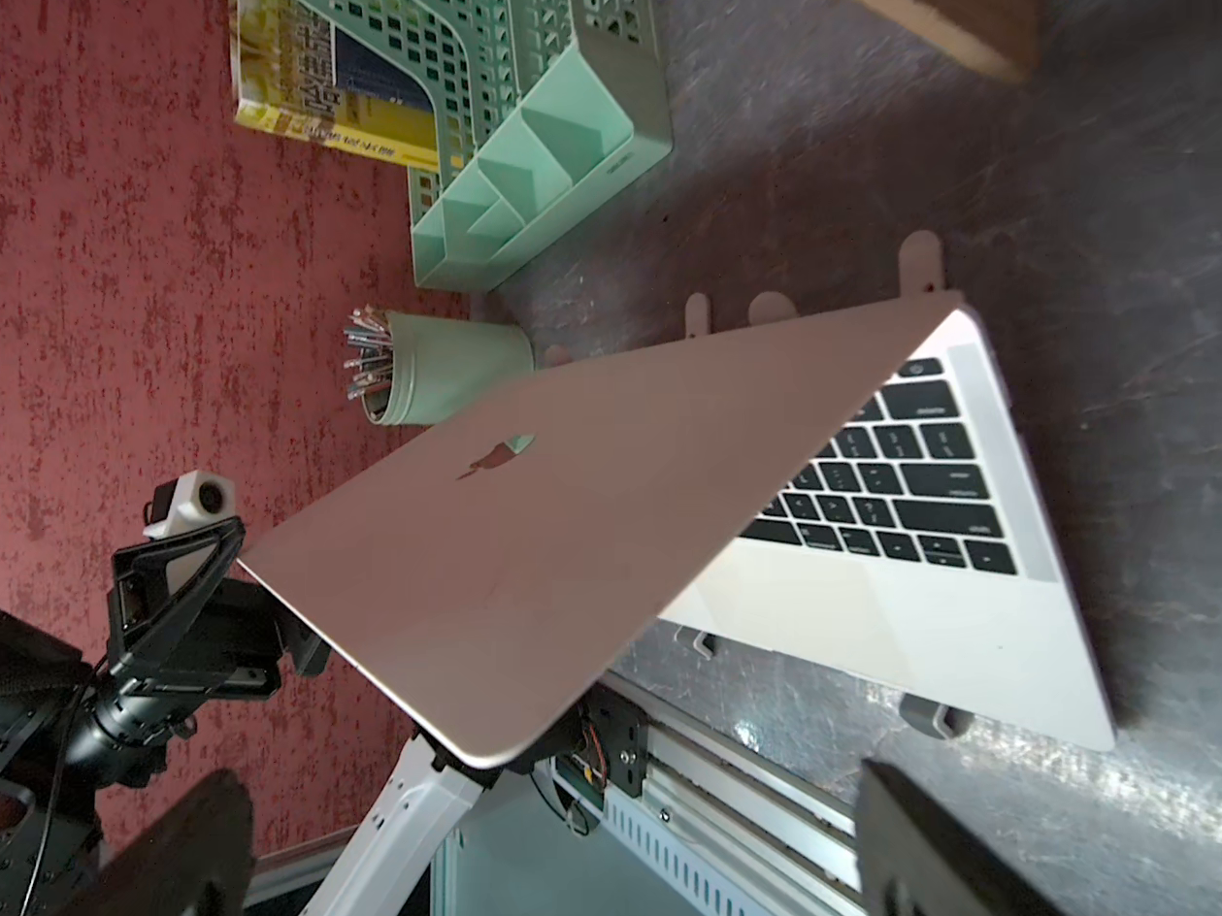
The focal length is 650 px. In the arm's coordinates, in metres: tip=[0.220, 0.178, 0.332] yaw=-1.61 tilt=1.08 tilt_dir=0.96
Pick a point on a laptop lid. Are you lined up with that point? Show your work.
Laptop lid: pixel (504, 550)
Going straight down, the gripper lands at: (1212, 588)
Offset right in the picture ≈ -0.097 m
Offset up in the picture ≈ 0.021 m
Picture right, in the arm's axes = (cos(yaw), sin(yaw)) = (cos(-1.61), sin(-1.61)) = (-0.039, -0.999)
Picture up, in the arm's axes = (-sin(yaw), cos(yaw)) = (0.999, -0.039)
Move = offset right * picture right + offset up * picture up = -0.097 * (-0.039, -0.999) + 0.021 * (0.999, -0.039) = (0.025, 0.096) m
Goal = tip + move = (0.220, 0.178) + (0.025, 0.096) = (0.245, 0.274) m
Distance to move = sqrt(0.025^2 + 0.096^2) = 0.099 m
Lined up (within 0.02 m)? 0.099 >= 0.02, so no
